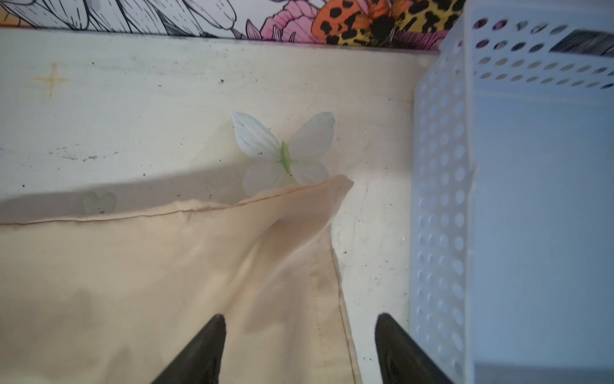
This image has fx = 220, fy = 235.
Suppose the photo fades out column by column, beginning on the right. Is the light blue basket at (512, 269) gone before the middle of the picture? Yes
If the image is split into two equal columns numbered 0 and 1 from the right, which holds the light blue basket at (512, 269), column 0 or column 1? Column 0
